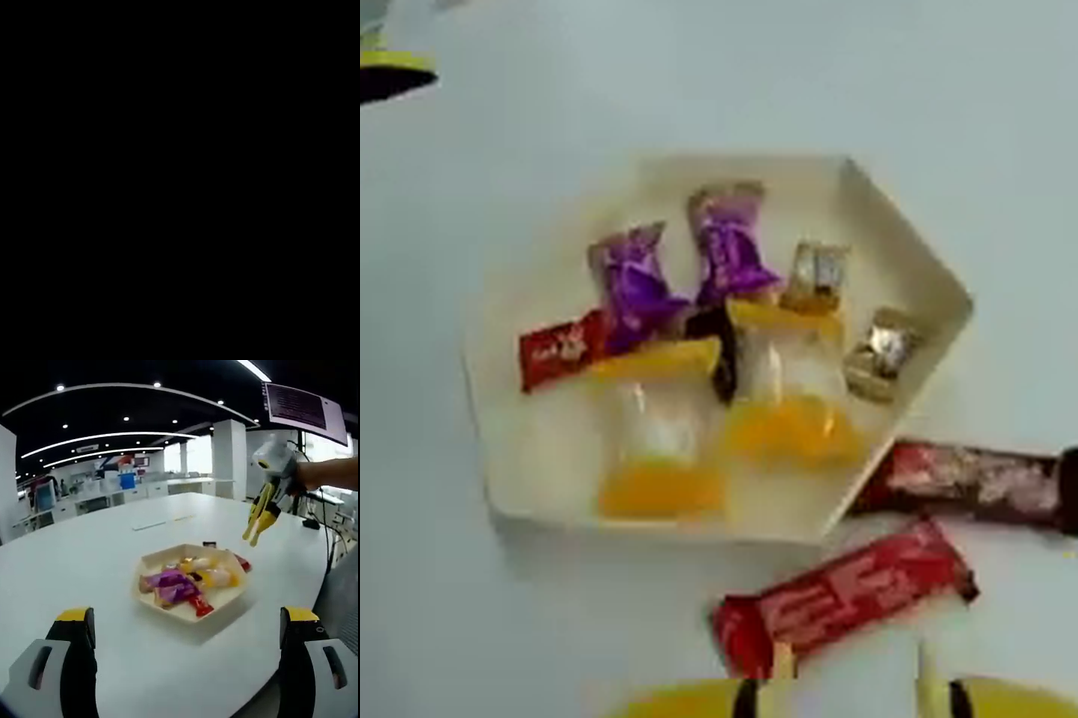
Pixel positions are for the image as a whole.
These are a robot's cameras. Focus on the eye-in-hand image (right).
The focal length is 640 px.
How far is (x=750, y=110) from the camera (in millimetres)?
395

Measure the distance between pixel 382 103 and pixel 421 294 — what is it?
32.8 cm

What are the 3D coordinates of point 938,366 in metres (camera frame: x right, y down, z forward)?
(0.077, 0.002, 0.215)

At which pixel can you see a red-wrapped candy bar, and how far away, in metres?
[843, 595], 0.194 metres

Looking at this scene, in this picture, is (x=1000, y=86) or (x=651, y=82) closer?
(x=1000, y=86)

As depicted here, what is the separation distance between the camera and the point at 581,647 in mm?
210

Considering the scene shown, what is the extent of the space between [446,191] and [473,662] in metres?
0.305

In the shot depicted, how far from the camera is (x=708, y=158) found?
12.27 inches

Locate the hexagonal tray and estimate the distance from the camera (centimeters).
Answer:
[931,285], 25.0 centimeters

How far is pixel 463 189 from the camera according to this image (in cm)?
39.4

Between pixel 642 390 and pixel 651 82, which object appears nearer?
pixel 642 390

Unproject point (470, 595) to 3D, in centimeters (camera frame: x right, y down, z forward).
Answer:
(-10.3, 9.0, 22.8)

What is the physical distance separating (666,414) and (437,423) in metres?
0.129

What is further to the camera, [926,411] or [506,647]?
[926,411]

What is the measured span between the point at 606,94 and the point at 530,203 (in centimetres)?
12.4

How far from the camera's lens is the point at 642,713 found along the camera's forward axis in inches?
3.44

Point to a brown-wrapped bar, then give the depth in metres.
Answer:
(983, 480), 0.208 metres

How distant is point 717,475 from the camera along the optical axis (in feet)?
0.727

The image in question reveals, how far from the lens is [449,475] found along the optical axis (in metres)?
0.263

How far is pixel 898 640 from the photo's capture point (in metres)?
0.192
